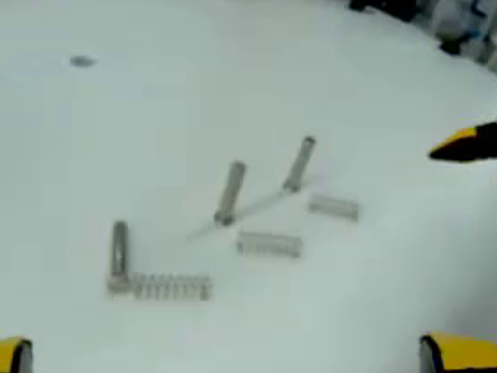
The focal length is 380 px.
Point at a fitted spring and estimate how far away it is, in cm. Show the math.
Pixel: (171, 287)
Edges: (132, 285), (211, 287)
Size in pixels = √((211 − 132)² + (287 − 285)²) = 79 px
Real size ≈ 5.5 cm
Distance = focal length × real size / size in pixels = 380 × 5.5 / 79 = 26.5 cm
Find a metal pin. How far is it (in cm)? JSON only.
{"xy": [224, 215], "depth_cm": 31.0}
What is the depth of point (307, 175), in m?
0.396
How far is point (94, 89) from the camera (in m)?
0.450
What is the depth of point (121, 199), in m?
0.314
